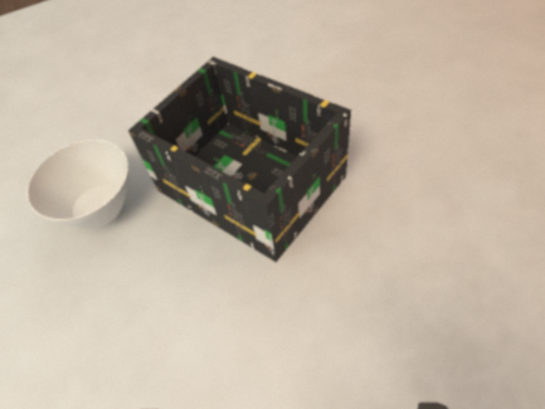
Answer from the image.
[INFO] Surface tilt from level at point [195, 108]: 90°
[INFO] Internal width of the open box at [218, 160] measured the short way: 89 mm
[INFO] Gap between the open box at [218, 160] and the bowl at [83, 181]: 12 mm
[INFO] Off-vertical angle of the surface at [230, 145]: 90°
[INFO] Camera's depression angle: 53°
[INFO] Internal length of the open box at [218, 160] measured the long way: 122 mm
